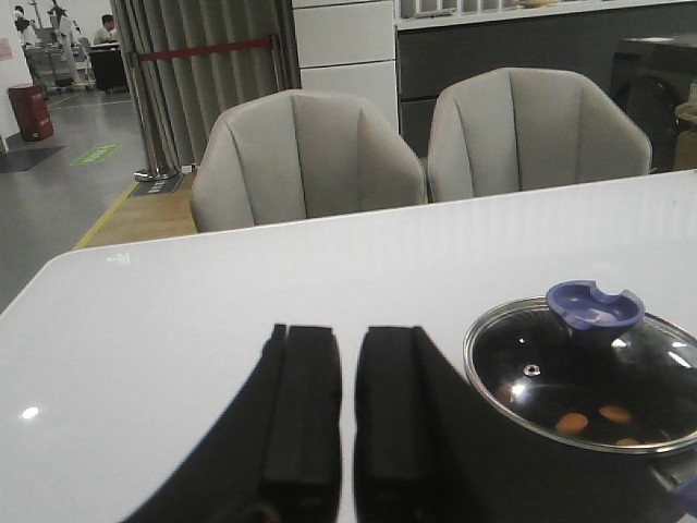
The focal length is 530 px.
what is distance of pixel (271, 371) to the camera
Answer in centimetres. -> 8.9
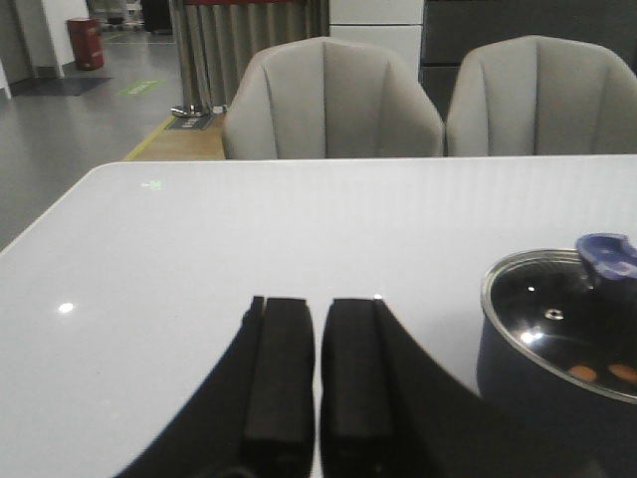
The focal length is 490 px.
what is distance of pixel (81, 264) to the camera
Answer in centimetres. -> 57.6
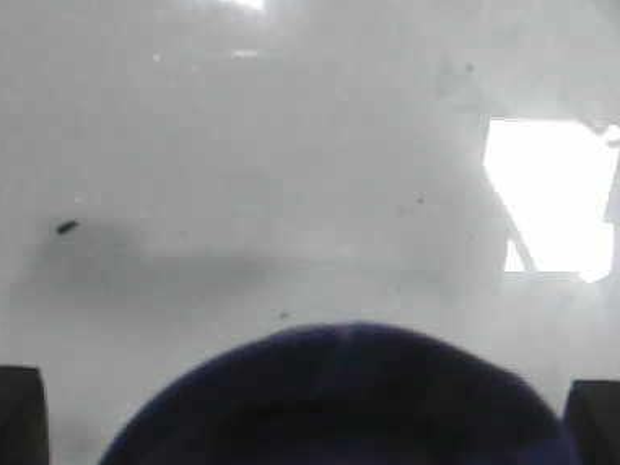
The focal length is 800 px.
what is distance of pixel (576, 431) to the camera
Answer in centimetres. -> 10.1
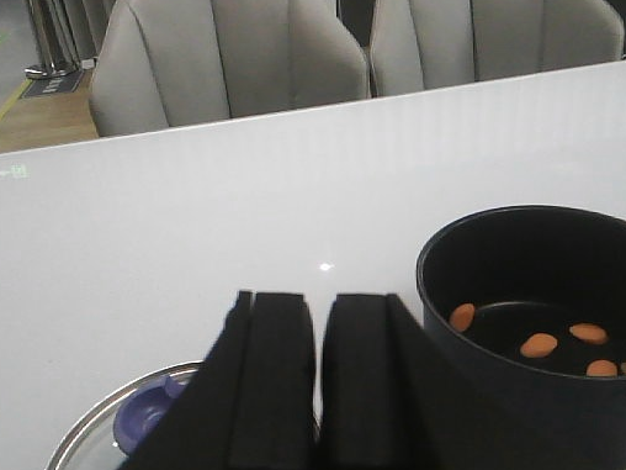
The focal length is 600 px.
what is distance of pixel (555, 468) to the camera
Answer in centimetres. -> 6.5
